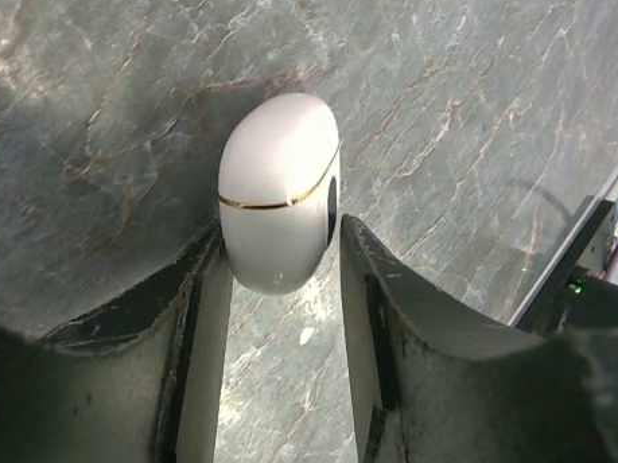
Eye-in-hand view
Measured from the fingertips, the white earbud is 3.3 cm away.
